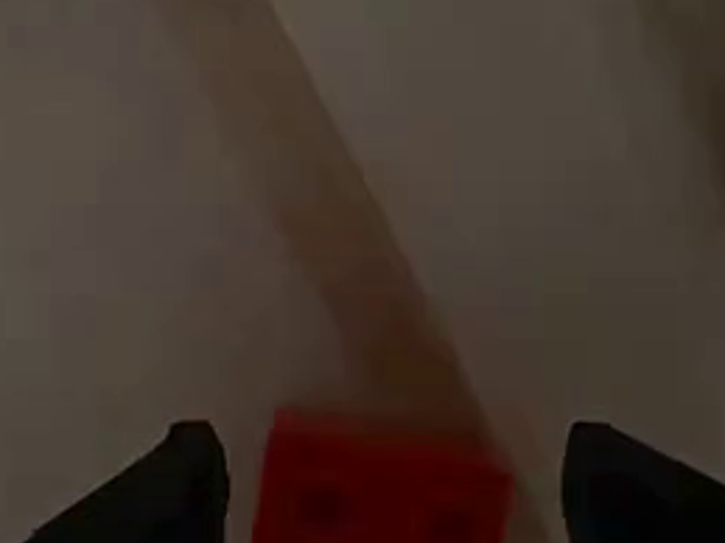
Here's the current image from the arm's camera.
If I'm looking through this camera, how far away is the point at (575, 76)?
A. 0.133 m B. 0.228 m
A. 0.133 m
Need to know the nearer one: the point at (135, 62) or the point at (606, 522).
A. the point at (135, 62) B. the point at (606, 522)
B. the point at (606, 522)
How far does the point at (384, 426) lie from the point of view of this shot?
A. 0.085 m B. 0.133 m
B. 0.133 m
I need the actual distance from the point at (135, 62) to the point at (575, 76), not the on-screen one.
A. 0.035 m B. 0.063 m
B. 0.063 m
